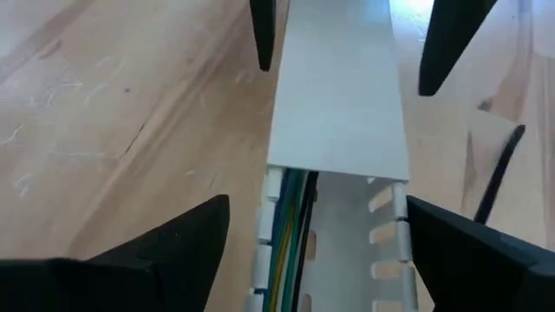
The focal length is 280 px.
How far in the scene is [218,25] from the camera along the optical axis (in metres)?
0.193

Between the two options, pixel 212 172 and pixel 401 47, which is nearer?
pixel 212 172

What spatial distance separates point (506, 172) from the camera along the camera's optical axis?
16.0 cm

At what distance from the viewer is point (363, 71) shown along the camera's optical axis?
117 mm

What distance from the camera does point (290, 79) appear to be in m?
0.113

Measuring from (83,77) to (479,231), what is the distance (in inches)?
8.01

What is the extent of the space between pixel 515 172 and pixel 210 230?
17.4cm

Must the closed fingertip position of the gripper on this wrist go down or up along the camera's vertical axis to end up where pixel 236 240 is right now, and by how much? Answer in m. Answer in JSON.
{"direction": "down", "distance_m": 0.020}

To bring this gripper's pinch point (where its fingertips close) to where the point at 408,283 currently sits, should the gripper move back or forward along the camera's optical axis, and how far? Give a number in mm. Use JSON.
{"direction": "back", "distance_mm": 20}

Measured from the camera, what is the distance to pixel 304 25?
0.126 meters

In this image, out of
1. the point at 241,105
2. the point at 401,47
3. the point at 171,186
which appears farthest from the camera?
the point at 401,47

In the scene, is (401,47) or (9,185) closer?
(9,185)

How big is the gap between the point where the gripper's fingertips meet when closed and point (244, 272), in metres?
0.045

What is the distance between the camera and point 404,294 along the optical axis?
0.090 meters

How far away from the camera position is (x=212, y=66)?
6.94 inches

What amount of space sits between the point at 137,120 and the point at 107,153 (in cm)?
2.4

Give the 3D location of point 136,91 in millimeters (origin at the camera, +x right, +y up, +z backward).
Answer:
(-84, 39, -163)

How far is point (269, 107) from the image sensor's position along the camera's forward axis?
6.54 inches

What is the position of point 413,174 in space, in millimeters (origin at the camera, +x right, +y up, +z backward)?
(73, -9, -154)

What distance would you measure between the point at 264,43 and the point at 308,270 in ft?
0.343

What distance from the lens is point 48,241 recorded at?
0.409 feet

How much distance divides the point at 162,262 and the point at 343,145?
0.228 ft

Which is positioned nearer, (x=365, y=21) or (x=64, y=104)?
(x=365, y=21)

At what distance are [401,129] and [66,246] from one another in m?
0.152

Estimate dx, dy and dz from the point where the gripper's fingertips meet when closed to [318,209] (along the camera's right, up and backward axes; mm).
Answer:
(9, -7, -32)

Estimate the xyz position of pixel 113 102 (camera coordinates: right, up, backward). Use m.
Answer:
(-0.095, 0.032, -0.159)

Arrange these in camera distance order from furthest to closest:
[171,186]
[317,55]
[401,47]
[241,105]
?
[401,47], [241,105], [171,186], [317,55]
